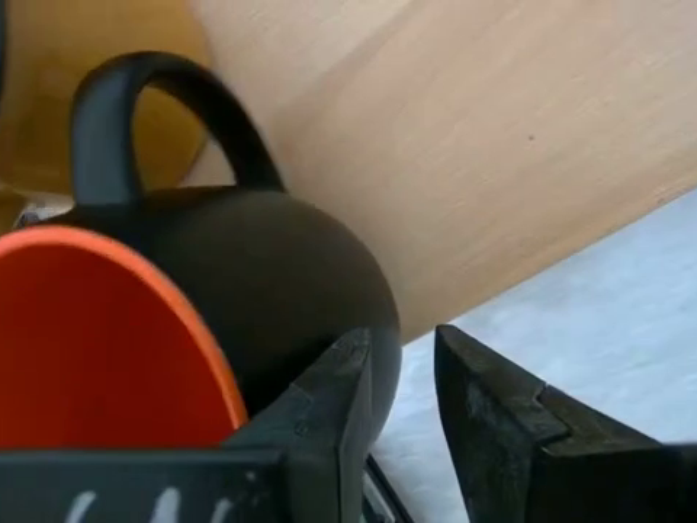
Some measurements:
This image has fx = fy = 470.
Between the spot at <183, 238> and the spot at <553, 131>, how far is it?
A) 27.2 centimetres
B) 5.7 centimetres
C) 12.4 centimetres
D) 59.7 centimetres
C
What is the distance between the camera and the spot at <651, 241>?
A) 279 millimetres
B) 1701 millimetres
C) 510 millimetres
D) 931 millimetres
A
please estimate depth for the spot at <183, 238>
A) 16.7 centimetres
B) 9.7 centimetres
B
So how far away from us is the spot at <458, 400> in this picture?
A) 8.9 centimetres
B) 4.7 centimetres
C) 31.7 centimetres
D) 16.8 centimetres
A
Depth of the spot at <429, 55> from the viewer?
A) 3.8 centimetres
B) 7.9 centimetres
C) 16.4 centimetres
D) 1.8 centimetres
C
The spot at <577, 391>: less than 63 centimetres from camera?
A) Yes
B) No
A
